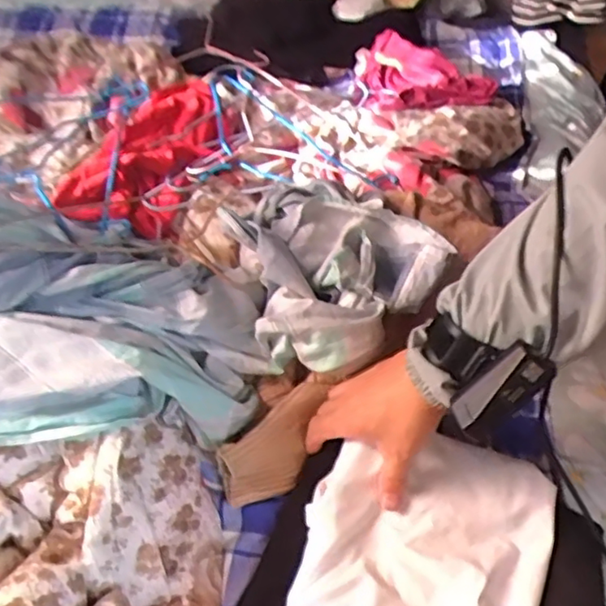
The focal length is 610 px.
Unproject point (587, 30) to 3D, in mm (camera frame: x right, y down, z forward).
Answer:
(509, -487, 1097)

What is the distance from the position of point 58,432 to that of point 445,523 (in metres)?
0.327

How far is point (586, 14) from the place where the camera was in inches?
40.72

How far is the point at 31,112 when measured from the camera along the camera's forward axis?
2.864 ft

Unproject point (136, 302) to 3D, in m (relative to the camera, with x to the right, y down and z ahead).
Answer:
(-0.151, 0.000, 0.556)

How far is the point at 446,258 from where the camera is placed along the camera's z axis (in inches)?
21.39

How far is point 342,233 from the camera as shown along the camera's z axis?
600 millimetres

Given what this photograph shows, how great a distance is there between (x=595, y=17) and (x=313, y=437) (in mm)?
918

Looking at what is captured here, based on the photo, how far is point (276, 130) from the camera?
0.881m

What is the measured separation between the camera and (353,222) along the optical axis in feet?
1.998

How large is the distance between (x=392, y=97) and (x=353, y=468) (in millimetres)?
616

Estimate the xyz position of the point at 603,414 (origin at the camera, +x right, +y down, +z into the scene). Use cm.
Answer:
(30.2, 11.2, 61.6)

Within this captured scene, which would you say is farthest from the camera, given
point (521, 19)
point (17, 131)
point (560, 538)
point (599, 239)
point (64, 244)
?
point (521, 19)

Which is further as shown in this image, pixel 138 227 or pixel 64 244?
pixel 138 227

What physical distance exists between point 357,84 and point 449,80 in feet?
0.463

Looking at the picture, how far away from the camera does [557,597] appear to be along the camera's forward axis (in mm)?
481

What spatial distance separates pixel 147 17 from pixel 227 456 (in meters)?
0.897

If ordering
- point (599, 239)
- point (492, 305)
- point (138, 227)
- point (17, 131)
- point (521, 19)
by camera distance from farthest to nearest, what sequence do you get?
point (521, 19) → point (17, 131) → point (138, 227) → point (492, 305) → point (599, 239)

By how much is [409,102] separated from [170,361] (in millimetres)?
579

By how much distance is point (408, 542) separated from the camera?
50.5 centimetres

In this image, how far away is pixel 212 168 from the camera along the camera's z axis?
31.05 inches

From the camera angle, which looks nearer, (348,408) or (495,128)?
(348,408)

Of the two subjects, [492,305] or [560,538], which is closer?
[492,305]
